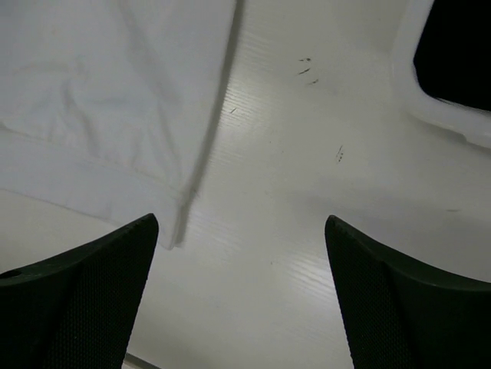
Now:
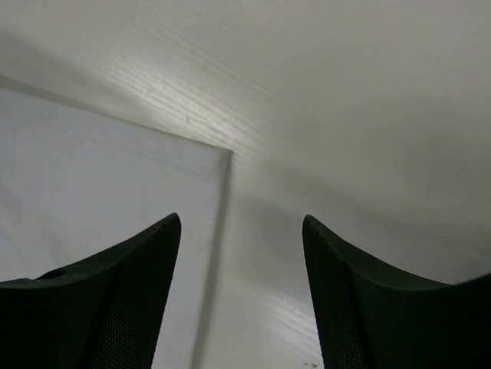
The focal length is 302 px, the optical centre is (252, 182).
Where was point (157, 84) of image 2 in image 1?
out of view
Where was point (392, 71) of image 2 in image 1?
out of view
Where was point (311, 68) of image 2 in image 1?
out of view
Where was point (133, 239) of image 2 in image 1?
on the gripper
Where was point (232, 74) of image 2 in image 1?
out of view
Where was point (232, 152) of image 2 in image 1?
out of view
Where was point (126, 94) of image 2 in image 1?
out of view
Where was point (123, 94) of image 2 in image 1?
out of view
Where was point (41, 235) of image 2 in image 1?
[96, 21]
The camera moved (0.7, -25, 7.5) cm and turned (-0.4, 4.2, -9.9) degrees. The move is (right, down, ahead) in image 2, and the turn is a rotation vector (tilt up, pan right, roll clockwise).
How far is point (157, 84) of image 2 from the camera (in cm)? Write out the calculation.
Same point in image 1: out of view, so can't triangulate
Estimated depth ≈ 20.8 cm
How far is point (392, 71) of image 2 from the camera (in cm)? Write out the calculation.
Same point in image 1: out of view, so can't triangulate
Estimated depth ≈ 18.5 cm
